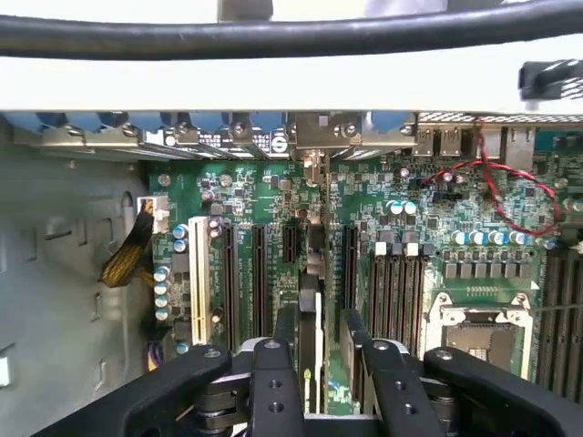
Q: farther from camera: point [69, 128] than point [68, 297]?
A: no
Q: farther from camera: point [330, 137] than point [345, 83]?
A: yes
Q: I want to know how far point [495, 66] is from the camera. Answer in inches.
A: 3.5 inches
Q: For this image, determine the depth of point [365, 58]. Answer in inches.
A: 3.4 inches
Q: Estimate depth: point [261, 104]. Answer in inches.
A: 3.5 inches
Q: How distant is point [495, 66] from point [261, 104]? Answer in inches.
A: 2.3 inches
